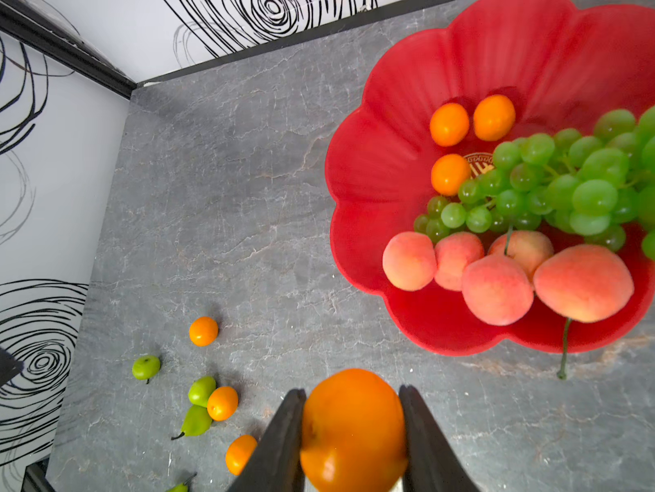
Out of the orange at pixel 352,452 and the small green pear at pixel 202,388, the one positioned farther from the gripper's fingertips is the small green pear.
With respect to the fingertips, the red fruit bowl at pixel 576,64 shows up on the right side of the frame.
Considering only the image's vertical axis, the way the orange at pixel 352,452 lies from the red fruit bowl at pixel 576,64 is down.
